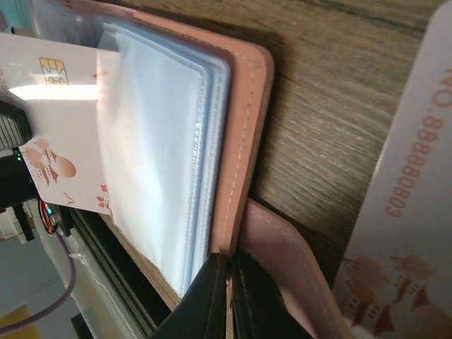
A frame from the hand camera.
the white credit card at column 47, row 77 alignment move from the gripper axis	Left by 7 cm, then up by 6 cm.
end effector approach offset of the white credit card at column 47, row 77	3 cm.
